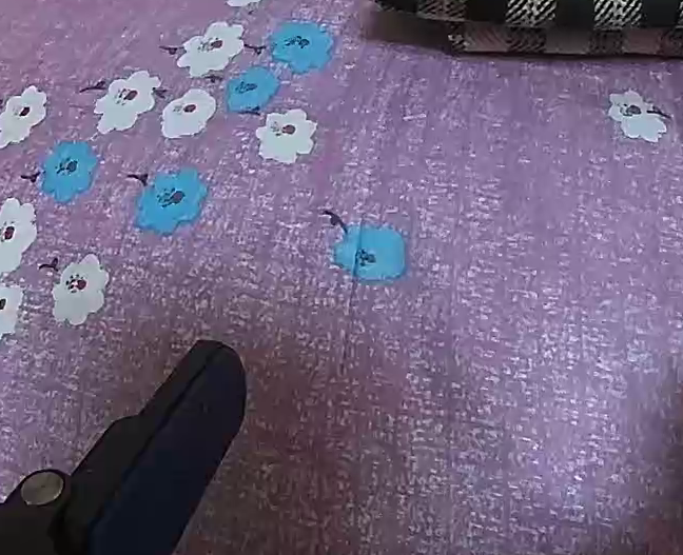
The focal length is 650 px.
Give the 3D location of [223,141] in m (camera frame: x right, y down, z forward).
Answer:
(-0.037, -0.040, 0.195)

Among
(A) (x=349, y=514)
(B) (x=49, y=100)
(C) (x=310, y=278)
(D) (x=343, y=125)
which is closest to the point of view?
(A) (x=349, y=514)

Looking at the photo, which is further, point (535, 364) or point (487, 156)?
point (487, 156)

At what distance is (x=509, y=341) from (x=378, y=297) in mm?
34

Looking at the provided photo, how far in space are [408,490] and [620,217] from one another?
0.092m

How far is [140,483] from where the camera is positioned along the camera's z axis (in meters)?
0.083

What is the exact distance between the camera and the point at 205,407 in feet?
0.342

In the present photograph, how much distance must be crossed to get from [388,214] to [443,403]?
0.178 ft

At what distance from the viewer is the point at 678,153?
0.562 ft

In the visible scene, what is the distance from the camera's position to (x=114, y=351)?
165 mm

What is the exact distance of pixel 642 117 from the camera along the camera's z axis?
0.181 m

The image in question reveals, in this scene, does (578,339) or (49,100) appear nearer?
(578,339)

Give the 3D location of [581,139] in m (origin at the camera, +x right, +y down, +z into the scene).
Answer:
(0.071, -0.040, 0.180)

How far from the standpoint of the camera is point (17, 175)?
199 millimetres

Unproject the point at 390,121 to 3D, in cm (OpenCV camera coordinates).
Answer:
(1.4, -4.7, 19.2)

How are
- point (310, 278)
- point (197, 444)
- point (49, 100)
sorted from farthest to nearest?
point (49, 100) > point (310, 278) > point (197, 444)

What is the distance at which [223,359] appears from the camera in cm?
11.2

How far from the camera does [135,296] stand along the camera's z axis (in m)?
0.172

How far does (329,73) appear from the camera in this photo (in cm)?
20.6

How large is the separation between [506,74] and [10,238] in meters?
0.169

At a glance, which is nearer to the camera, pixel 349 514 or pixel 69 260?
pixel 349 514

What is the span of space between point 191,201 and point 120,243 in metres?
0.024

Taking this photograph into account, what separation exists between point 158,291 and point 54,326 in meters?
0.034
